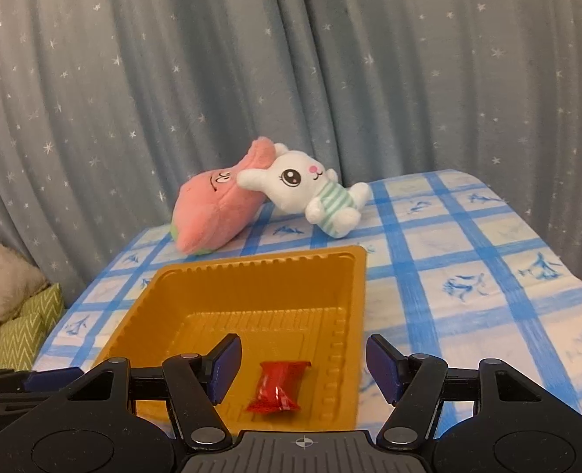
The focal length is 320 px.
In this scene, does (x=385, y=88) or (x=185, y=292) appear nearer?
(x=185, y=292)

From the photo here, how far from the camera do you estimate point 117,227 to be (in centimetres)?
86.7

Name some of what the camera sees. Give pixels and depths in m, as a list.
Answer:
- red packet (278, 387): 0.256 m
- checked cloth (501, 292): 0.307 m

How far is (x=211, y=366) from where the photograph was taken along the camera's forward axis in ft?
0.301

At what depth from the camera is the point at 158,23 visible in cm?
58.9

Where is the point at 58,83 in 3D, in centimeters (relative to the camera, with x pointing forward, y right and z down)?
(65.0, -62.7, -42.7)

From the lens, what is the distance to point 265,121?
64.3cm

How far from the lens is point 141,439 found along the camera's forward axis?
0.163 ft

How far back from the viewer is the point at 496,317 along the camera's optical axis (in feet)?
0.925

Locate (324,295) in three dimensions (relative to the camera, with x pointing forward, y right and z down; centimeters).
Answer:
(35.7, 3.6, 6.5)

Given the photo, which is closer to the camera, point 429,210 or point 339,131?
point 429,210

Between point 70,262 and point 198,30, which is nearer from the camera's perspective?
point 198,30

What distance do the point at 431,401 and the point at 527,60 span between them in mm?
786

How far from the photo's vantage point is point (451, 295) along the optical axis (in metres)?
0.328

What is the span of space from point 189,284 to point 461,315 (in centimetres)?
32.4

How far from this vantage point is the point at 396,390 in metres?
0.088

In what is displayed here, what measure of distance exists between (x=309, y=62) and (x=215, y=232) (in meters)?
0.388

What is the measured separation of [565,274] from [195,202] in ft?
1.778
